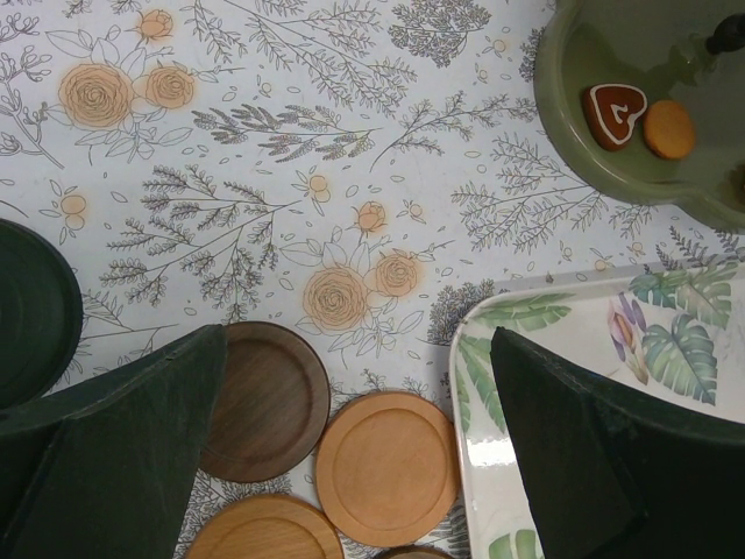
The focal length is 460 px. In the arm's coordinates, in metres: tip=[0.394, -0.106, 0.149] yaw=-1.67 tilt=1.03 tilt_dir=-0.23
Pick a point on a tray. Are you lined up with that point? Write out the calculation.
Tray: at (472, 349)
Where the gripper would land if lowered straight down: (316, 343)
Error right in the picture ≈ 0.097 m
Error up in the picture ≈ -0.004 m
Picture right, in the arm's axes = (cos(yaw), sin(yaw)) = (cos(-1.67), sin(-1.67)) = (-0.099, -0.995)
Picture up, in the arm's axes = (-sin(yaw), cos(yaw)) = (0.995, -0.099)
Move = error right · picture right + error up · picture up = 0.097 · (-0.099, -0.995) + (-0.004) · (0.995, -0.099) = (-0.014, -0.096) m
Target = tip + move = (0.394, -0.106) + (-0.014, -0.096) = (0.380, -0.202) m
Length of the move = √((-0.014)² + (-0.096)²) = 0.097 m
Lined up (within 0.02 m)? 0.097 ≥ 0.02, so no
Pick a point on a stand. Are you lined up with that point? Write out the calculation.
Stand: at (570, 70)
Where the gripper would land if lowered straight down: (316, 343)
Error right in the picture ≈ 0.172 m
Error up in the picture ≈ 0.189 m
Picture right, in the arm's axes = (cos(yaw), sin(yaw)) = (cos(-1.67), sin(-1.67)) = (-0.099, -0.995)
Picture up, in the arm's axes = (-sin(yaw), cos(yaw)) = (0.995, -0.099)
Move = error right · picture right + error up · picture up = 0.172 · (-0.099, -0.995) + 0.189 · (0.995, -0.099) = (0.171, -0.190) m
Target = tip + move = (0.394, -0.106) + (0.171, -0.190) = (0.565, -0.296) m
Length of the move = √(0.171² + (-0.190)²) = 0.256 m
Lined up (within 0.02 m)? 0.256 ≥ 0.02, so no
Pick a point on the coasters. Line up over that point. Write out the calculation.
Coasters: at (384, 466)
Where the gripper would land if lowered straight down: (316, 343)
Error right in the picture ≈ 0.040 m
Error up in the picture ≈ -0.072 m
Picture right, in the arm's axes = (cos(yaw), sin(yaw)) = (cos(-1.67), sin(-1.67)) = (-0.099, -0.995)
Picture up, in the arm's axes = (-sin(yaw), cos(yaw)) = (0.995, -0.099)
Move = error right · picture right + error up · picture up = 0.040 · (-0.099, -0.995) + (-0.072) · (0.995, -0.099) = (-0.076, -0.033) m
Target = tip + move = (0.394, -0.106) + (-0.076, -0.033) = (0.318, -0.139) m
Length of the move = √((-0.076)² + (-0.033)²) = 0.083 m
Lined up before moving (within 0.02 m)? 0.083 ≥ 0.02, so no
